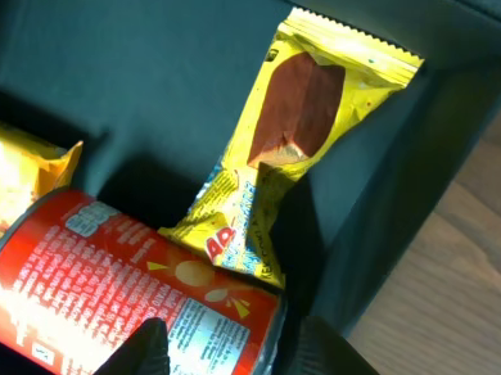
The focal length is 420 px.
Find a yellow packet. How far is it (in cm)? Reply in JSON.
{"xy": [333, 69], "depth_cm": 14.9}
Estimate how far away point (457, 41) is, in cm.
11.2
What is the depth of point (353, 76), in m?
0.147
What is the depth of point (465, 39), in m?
0.107
